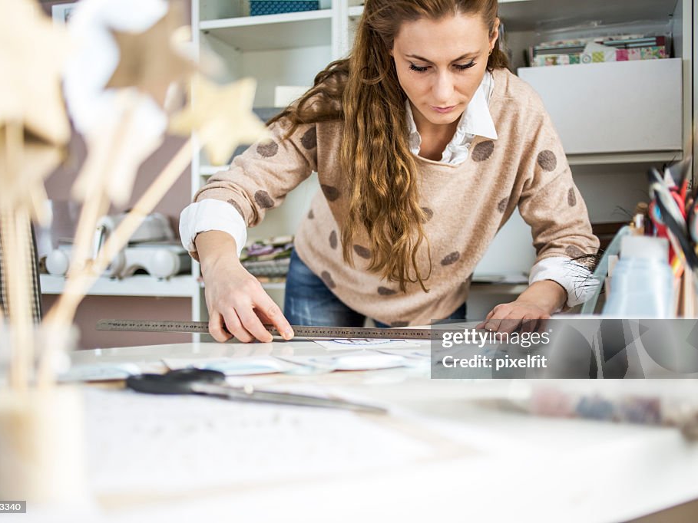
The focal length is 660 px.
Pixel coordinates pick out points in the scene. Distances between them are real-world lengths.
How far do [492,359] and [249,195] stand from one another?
562 millimetres

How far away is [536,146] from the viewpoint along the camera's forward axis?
109 centimetres

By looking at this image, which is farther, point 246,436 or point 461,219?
point 461,219

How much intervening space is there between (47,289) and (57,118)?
198 cm

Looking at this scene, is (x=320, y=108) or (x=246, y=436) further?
(x=320, y=108)

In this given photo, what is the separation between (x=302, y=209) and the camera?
2271mm

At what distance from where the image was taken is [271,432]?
42 cm

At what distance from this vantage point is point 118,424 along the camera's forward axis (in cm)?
43

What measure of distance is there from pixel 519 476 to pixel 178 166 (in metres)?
0.26

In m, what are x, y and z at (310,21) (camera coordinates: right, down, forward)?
(-0.12, -0.73, 2.00)

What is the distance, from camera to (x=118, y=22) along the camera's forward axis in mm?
333

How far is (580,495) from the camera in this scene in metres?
0.38

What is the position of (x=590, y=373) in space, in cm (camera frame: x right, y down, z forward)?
(21, 10, 56)

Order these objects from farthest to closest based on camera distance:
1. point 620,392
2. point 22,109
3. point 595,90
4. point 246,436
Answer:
1. point 595,90
2. point 620,392
3. point 246,436
4. point 22,109

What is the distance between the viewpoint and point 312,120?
3.57 ft

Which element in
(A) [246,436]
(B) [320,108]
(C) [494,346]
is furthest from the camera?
(B) [320,108]

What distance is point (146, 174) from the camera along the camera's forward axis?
7.70 feet

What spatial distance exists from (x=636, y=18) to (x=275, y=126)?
1.37m

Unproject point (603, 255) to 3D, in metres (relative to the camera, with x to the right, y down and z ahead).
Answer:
(0.25, -0.01, 0.65)

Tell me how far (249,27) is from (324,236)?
1.07 m

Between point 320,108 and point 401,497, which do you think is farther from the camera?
point 320,108

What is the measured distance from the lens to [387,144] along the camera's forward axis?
3.39ft

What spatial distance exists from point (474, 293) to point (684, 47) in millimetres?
890
